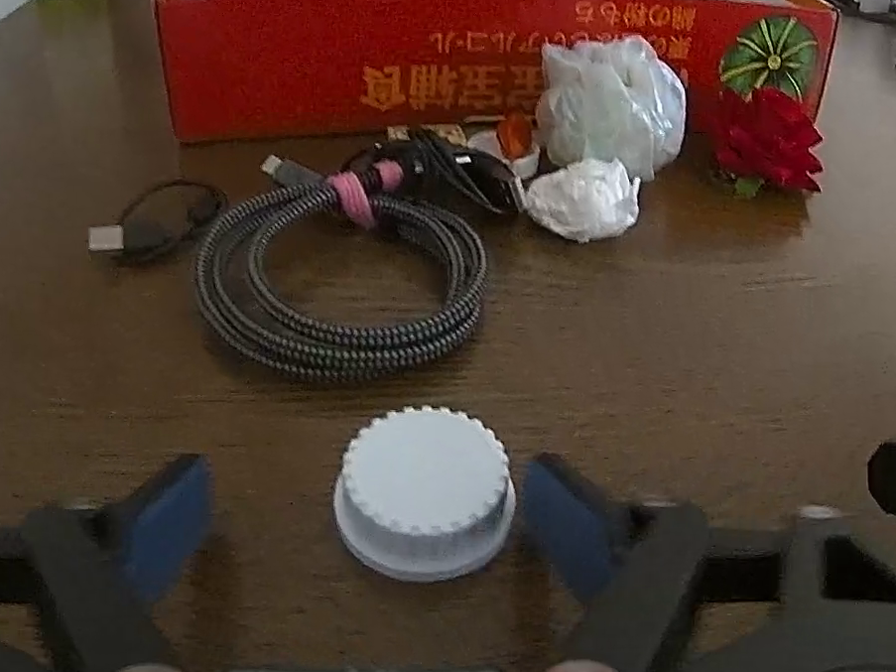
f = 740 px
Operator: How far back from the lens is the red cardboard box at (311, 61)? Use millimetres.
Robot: 309 millimetres
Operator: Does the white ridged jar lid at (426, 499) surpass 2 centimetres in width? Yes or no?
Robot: Yes
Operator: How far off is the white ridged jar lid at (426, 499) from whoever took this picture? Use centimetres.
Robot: 15.1 centimetres
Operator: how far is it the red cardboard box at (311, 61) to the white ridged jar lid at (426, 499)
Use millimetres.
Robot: 215 millimetres
